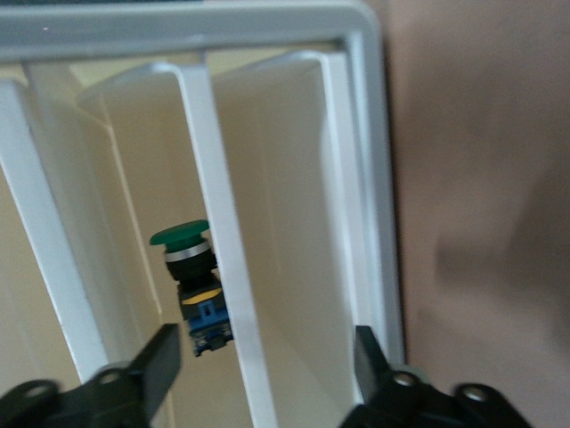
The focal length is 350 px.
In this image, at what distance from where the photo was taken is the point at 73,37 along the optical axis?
0.12m

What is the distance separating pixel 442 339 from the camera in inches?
6.76

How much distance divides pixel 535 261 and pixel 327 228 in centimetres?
10.8

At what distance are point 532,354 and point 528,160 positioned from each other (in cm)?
7.2

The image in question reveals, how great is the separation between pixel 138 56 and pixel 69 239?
0.07 m

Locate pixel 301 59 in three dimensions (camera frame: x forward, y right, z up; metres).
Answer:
(0.157, 0.006, 0.073)

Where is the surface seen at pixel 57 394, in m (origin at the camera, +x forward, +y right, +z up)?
(0.106, -0.072, -0.055)

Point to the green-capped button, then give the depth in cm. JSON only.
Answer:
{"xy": [191, 284], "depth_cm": 21.4}

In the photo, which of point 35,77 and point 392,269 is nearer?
point 35,77

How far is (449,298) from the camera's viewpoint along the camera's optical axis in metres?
0.16

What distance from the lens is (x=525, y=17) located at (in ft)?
0.35

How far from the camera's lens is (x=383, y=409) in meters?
0.09

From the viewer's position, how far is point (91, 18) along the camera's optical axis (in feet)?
0.38

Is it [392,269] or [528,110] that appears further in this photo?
[392,269]

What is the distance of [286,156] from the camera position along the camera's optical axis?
244 mm

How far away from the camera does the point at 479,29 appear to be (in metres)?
0.12

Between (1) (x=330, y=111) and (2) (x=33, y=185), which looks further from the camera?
(1) (x=330, y=111)

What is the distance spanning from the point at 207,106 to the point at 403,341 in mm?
169
